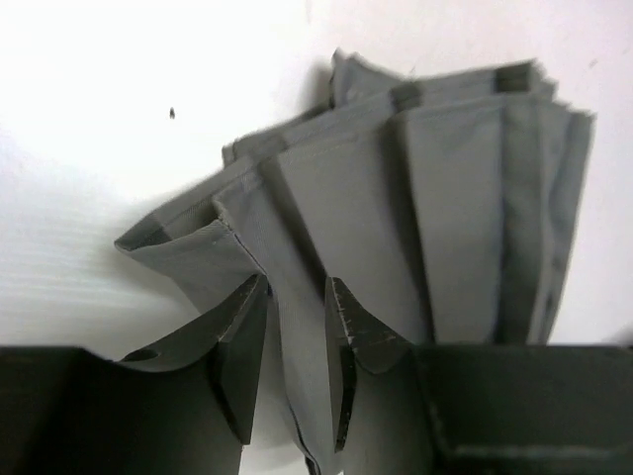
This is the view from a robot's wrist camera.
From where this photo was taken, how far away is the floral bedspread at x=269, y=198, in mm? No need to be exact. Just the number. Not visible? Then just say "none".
none
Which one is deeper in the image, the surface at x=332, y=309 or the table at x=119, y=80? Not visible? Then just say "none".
table at x=119, y=80
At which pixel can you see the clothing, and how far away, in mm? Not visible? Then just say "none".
x=445, y=208, 227 mm
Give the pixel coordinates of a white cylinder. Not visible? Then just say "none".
none
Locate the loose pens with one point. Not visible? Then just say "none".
none
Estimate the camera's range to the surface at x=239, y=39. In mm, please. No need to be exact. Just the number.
214
